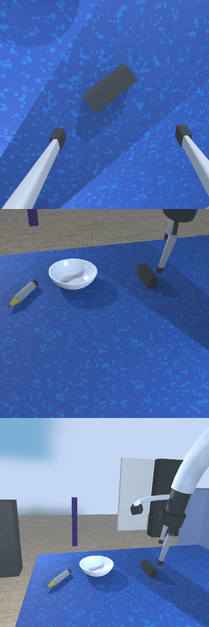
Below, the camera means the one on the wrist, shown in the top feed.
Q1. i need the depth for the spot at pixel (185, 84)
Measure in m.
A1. roughly 0.228 metres

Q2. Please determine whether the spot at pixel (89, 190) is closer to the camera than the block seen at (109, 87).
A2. nope

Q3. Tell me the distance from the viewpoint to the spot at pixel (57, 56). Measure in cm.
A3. roughly 19.2 centimetres

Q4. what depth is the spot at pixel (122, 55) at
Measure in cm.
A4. roughly 20.1 centimetres

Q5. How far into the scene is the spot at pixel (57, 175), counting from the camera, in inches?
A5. roughly 9.9 inches

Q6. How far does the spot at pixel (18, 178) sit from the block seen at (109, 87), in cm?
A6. roughly 19.3 centimetres

